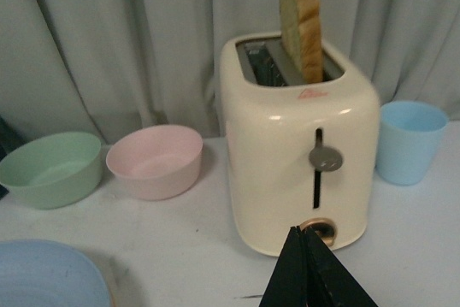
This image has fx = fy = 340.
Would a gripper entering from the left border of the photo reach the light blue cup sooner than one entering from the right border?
no

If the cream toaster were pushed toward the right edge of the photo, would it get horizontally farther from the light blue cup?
no

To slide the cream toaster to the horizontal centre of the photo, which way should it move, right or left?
left

